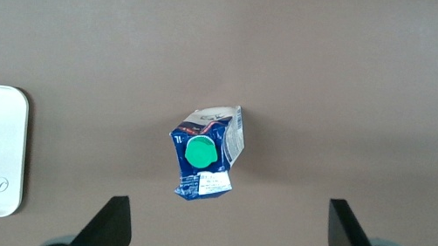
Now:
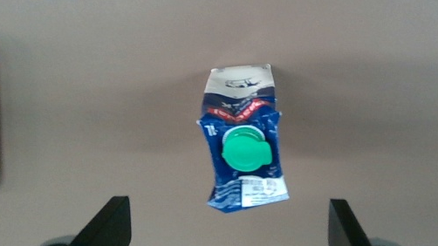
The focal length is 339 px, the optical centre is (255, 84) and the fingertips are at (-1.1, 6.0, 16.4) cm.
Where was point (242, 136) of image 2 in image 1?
[198, 142]
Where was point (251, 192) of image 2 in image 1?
[205, 184]
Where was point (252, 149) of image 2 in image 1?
[204, 150]
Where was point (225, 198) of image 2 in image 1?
[187, 188]
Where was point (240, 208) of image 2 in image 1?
[197, 196]
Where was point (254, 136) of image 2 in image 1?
[206, 142]
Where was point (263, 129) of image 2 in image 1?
[213, 138]
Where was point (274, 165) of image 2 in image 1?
[220, 163]
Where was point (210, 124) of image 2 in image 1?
[178, 135]
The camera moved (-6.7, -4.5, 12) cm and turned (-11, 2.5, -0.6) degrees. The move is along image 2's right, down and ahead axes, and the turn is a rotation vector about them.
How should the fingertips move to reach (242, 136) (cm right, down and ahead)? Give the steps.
Match in image 1: (198, 142)
Lens distortion: small
Without the rotation = (198, 142) rotated by (11, -2.5, 0.6) degrees = (183, 76)
Shift in y = 76 - 136 = -60 px
Pixels from centre = 76 - 84 = -8 px
Depth = (focal length * move down - pixels from centre * move ahead) / shift = (339 * (-4.5) - (-8) * 12) / (-60) = (-1525.5 - (-96)) / (-60) = -1429.5 / (-60) = 23.8 cm
Right of the camera = (x - centre x) * depth / focal length = (242 - 255) * 23.8 / 339 = -0.9 cm
Down from the camera = (y - centre y) * depth / focal length = (136 - 84) * 23.8 / 339 = 3.7 cm
From the fingertips = (right, down, depth) - fingertips = (-0.9, 3.7, 23.8) - (-1.1, 6.0, 16.4) = (0.2, -2.3, 7.4) cm
Is that point where the fingertips would close? no
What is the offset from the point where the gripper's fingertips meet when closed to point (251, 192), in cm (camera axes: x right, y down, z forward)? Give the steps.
Match in image 1: (205, 184)
Lens distortion: small
Without the rotation = (205, 184) rotated by (11, -2.5, 0.6) degrees = (191, 116)
Shift in y = 116 - 192 = -76 px
Pixels from centre = 116 - 84 = 32 px
Depth = (focal length * move down - pixels from centre * move ahead) / shift = (339 * (-4.5) - 32 * 12) / (-76) = (-1525.5 - 384) / (-76) = -1909.5 / (-76) = 25.1 cm
Right of the camera = (x - centre x) * depth / focal length = (251 - 255) * 25.1 / 339 = -0.3 cm
Down from the camera = (y - centre y) * depth / focal length = (192 - 84) * 25.1 / 339 = 8.0 cm
From the fingertips = (right, down, depth) - fingertips = (-0.3, 8.0, 25.1) - (-1.1, 6.0, 16.4) = (0.8, 2.0, 8.7) cm
Is that point where the fingertips would close? no
